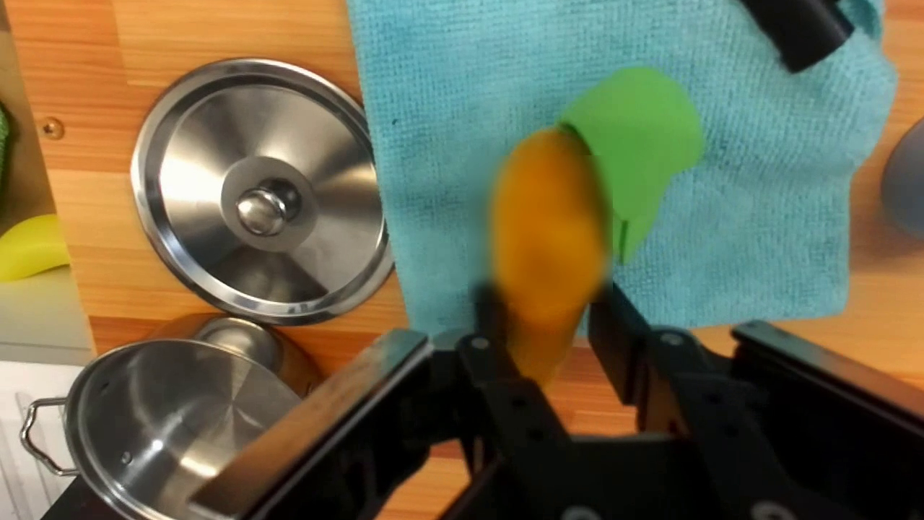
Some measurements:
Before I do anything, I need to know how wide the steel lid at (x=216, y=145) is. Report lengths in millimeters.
90 mm

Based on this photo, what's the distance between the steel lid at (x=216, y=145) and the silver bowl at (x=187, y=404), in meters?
0.109 m

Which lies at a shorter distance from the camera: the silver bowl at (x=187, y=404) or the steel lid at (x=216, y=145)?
The steel lid

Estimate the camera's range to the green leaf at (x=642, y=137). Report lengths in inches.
6.0 in

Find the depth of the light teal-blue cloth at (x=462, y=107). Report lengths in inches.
6.7 in

